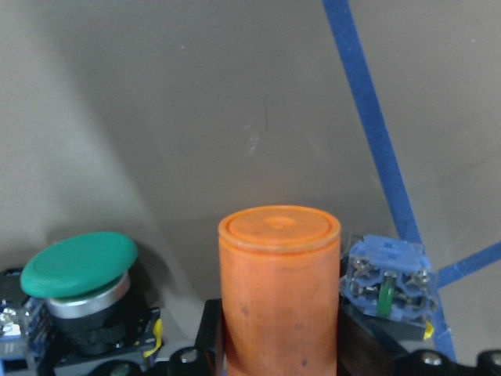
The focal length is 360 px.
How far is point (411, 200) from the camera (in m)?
0.170
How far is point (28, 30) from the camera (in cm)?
13.0
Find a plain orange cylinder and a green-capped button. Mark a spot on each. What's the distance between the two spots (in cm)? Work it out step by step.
Plain orange cylinder: at (279, 251), depth: about 12.1 cm
Green-capped button: at (82, 262), depth: about 12.9 cm
Gap across the image: about 6.9 cm
Depth gap = 12.9 - 12.1 = 0.8 cm
Distance = sqrt(gap across the image^2 + depth gap^2) = sqrt(6.9^2 + 0.8^2) = 6.9 cm
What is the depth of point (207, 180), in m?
0.153
